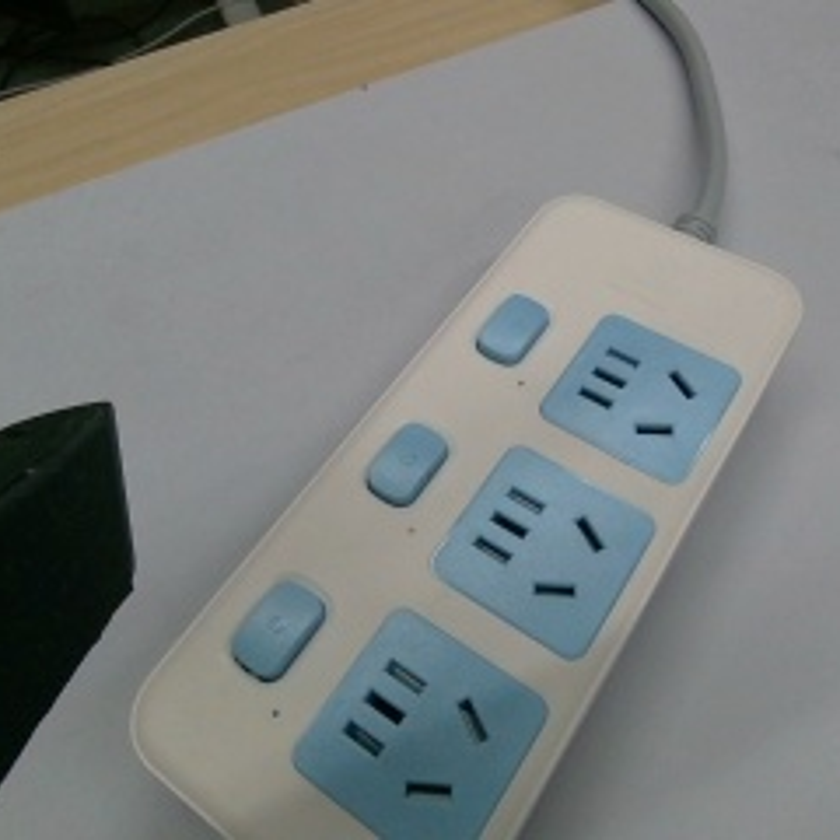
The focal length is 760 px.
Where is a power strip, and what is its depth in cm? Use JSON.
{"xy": [365, 701], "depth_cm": 13.5}
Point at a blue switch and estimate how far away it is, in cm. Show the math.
Pixel: (281, 621)
Edge pixels: (245, 669), (308, 590)
Span in the image = √((308 - 245)² + (669 - 590)²) = 101 px
True span ≈ 1.8 cm
Depth = focal length × true span / span in the image = 760 × 1.8 / 101 = 13.5 cm
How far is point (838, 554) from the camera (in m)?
0.173
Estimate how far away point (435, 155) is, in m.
0.251
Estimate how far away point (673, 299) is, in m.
0.177
